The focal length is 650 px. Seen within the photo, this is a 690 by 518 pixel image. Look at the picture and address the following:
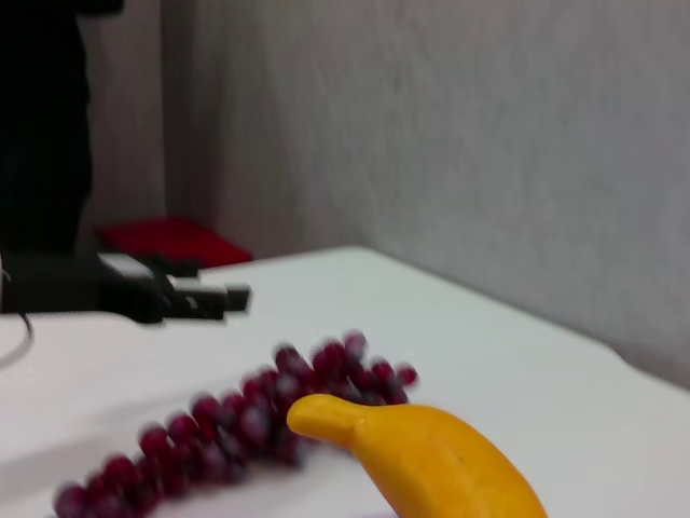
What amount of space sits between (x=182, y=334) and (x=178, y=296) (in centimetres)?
22.8

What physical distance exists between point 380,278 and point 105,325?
0.332 meters

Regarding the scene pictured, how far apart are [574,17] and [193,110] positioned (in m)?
0.904

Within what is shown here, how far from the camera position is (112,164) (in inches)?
58.95

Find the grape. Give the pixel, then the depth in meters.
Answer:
[237, 426], 0.403 meters

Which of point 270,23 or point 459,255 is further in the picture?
point 270,23

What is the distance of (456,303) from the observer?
0.747 metres

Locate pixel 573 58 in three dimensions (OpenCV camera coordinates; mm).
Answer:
(214, -195, 638)

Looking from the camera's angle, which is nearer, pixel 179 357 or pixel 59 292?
pixel 59 292

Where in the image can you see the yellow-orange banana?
[431, 459]

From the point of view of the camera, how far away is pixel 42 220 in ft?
3.806

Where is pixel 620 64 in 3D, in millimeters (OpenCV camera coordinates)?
(246, -180, 606)

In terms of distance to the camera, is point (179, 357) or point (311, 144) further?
point (311, 144)

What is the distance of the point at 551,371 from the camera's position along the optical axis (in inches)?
23.42

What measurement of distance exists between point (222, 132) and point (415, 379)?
89.5cm

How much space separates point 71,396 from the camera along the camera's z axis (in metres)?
0.500

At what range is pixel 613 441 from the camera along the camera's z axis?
0.488 metres

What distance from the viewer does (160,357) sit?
571 millimetres

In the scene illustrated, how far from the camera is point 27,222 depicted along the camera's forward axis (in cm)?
114.3
